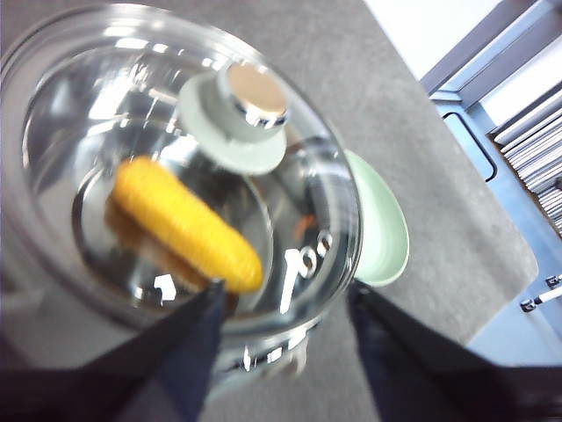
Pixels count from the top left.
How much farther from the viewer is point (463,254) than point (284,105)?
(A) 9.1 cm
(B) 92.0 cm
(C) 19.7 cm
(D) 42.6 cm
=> D
